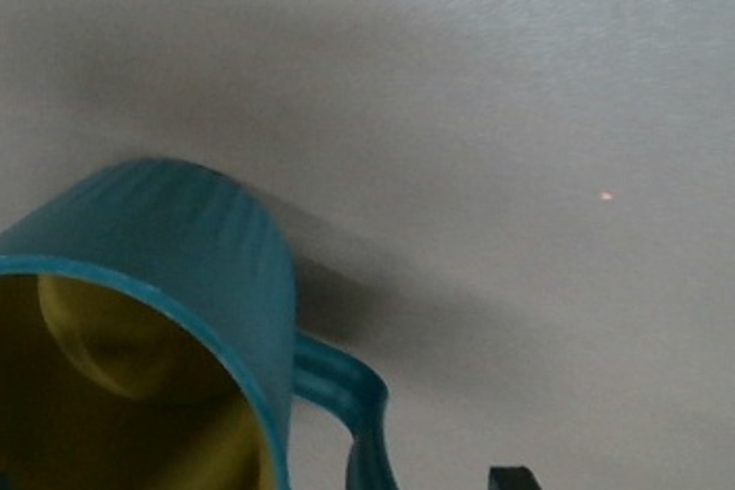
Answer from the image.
Tell me the gap between the fingertips and the cup at column 122, row 407. Give it in centimetres.
=> 7.4
